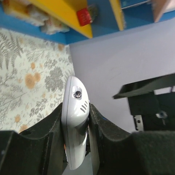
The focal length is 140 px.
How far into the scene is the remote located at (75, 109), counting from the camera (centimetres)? 10.9cm
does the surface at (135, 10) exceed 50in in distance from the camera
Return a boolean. false
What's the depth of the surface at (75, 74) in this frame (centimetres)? 82.2cm
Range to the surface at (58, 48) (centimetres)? 62.6cm
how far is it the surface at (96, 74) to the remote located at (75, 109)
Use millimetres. 694mm
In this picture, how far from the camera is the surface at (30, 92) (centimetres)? 41.4cm
